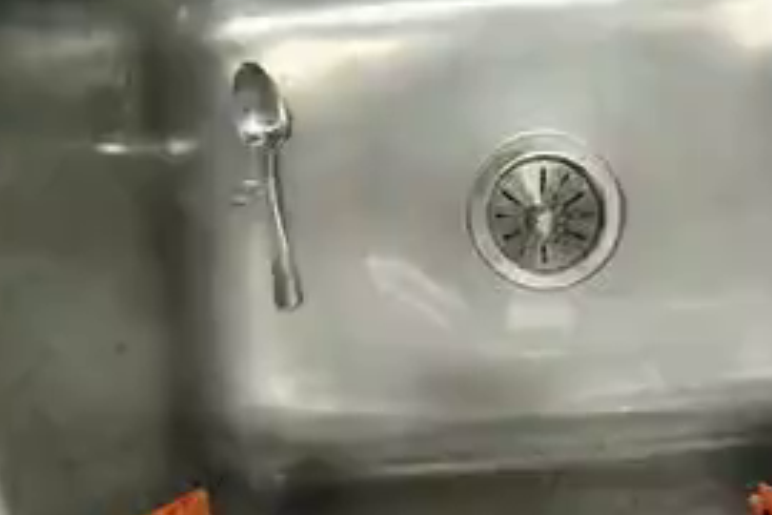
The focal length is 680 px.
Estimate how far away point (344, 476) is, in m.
0.454
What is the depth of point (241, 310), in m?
0.469
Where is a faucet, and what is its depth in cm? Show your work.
Pixel: (261, 113)
Endpoints: (256, 63), (281, 311)
Apparent size = sqrt((281 - 256)**2 + (311 - 63)**2) = 249 px
Real size ~ 17.5 cm
Distance from the camera = focal length * real size / apparent size = 680 * 17.5 / 249 = 47.8 cm
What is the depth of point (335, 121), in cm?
48.5
